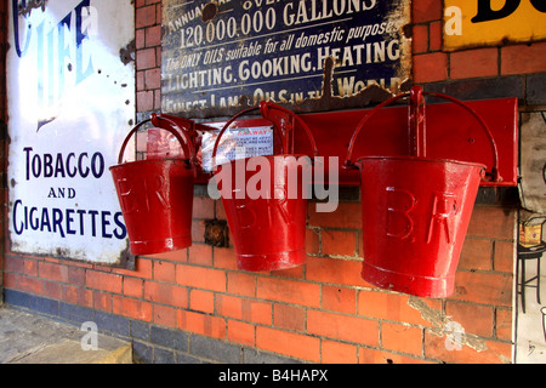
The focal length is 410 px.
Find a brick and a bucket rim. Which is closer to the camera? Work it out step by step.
Brick: at (466, 351), depth ≈ 107.3 cm
Bucket rim: at (424, 159), depth ≈ 78.9 cm
Depths: 78.9 < 107.3
Closer: bucket rim
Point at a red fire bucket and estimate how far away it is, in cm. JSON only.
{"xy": [416, 211], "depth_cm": 80.1}
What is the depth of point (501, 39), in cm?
101.8
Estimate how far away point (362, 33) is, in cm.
114.0
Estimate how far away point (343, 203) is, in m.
1.190
